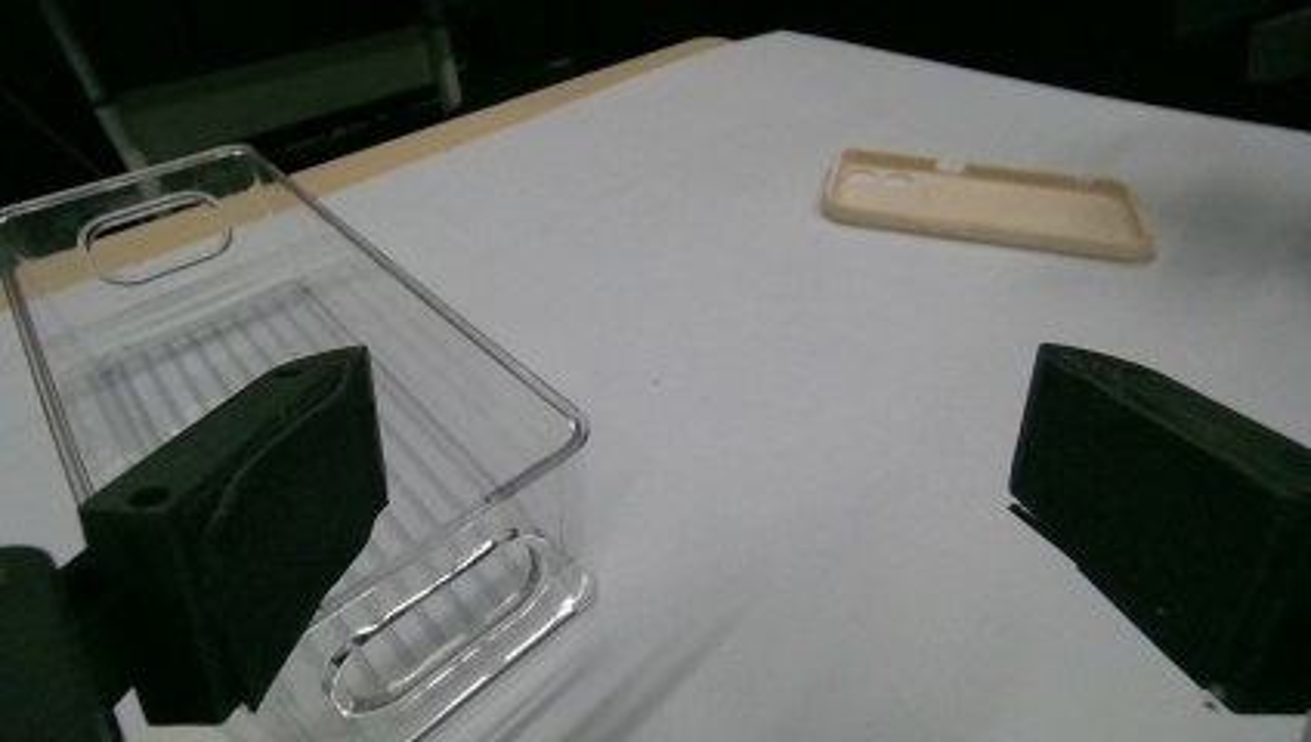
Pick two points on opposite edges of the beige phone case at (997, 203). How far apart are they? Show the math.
Actual size ≈ 17.5 cm
Edges: (829, 181), (1147, 224)
Apparent size = √((1147 - 829)² + (224 - 181)²) = 321 px
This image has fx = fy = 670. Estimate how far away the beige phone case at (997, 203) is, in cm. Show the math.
Distance from the camera = focal length · actual size / apparent size = 670 · 17.5 / 321 = 36.5 cm
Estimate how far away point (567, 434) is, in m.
0.176
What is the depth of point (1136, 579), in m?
0.075
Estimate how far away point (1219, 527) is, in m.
0.065
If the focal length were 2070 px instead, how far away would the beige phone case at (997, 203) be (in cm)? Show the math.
Distance from the camera = focal length · actual size / apparent size = 2070 · 17.5 / 321 = 112.9 cm
